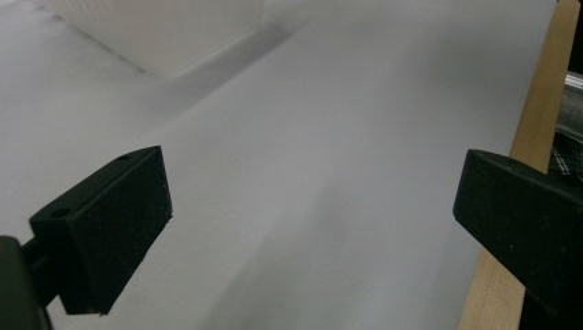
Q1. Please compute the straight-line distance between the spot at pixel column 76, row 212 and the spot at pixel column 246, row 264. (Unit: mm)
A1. 99 mm

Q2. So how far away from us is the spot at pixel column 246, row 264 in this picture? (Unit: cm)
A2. 14.9 cm

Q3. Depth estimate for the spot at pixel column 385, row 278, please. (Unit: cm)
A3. 14.8 cm

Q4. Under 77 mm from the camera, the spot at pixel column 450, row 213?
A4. nope

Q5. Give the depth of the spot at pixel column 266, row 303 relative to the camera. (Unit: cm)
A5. 13.8 cm

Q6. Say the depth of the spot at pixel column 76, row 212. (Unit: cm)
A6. 6.0 cm

